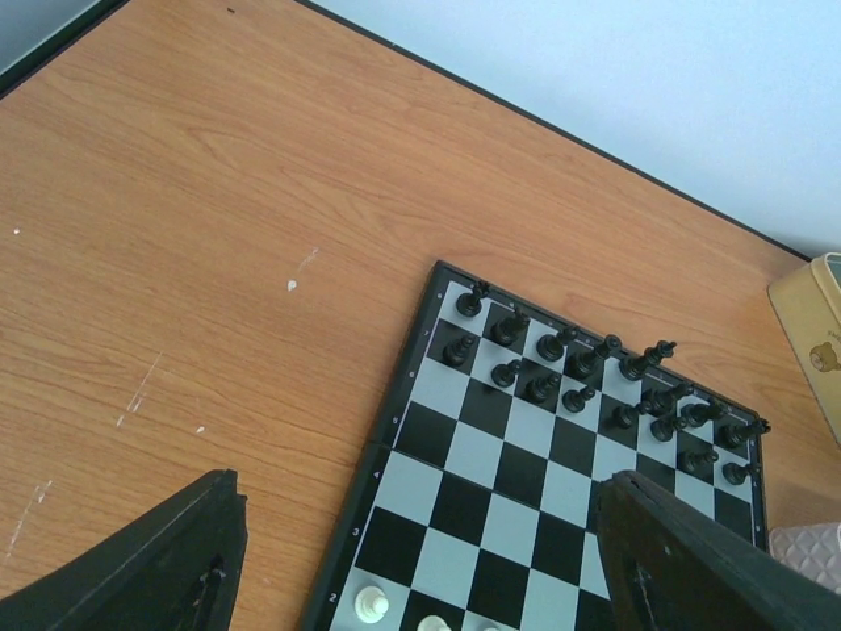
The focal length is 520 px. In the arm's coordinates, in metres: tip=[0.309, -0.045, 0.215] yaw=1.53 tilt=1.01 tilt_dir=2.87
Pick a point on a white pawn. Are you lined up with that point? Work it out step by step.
White pawn: pixel (372, 604)
Where the gripper would land if lowered vertically: (290, 578)
Error right in the picture: about 0.037 m
Error up in the picture: about -0.011 m
Picture right, in the arm's axes = (cos(yaw), sin(yaw)) = (cos(1.53), sin(1.53)) = (0.041, 0.999)
Picture up, in the arm's axes = (-sin(yaw), cos(yaw)) = (-0.999, 0.041)
Move = error right * picture right + error up * picture up = 0.037 * (0.041, 0.999) + (-0.011) * (-0.999, 0.041) = (0.013, 0.037) m
New position = tip + move = (0.309, -0.045) + (0.013, 0.037) = (0.322, -0.008) m
Distance to move = sqrt(0.013^2 + 0.037^2) = 0.039 m
Lined up (within 0.02 m)? 0.039 >= 0.02, so no
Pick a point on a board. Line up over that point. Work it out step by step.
Board: pixel (465, 519)
Where the gripper would land if lowered vertically: (290, 578)
Error right in the picture: about 0.091 m
Error up in the picture: about 0.032 m
Picture right, in the arm's axes = (cos(yaw), sin(yaw)) = (cos(1.53), sin(1.53)) = (0.041, 0.999)
Picture up, in the arm's axes = (-sin(yaw), cos(yaw)) = (-0.999, 0.041)
Move = error right * picture right + error up * picture up = 0.091 * (0.041, 0.999) + 0.032 * (-0.999, 0.041) = (-0.028, 0.092) m
New position = tip + move = (0.309, -0.045) + (-0.028, 0.092) = (0.281, 0.047) m
Distance to move = sqrt((-0.028)^2 + 0.092^2) = 0.096 m
Lined up to begin with (within 0.02 m)? 0.096 >= 0.02, so no
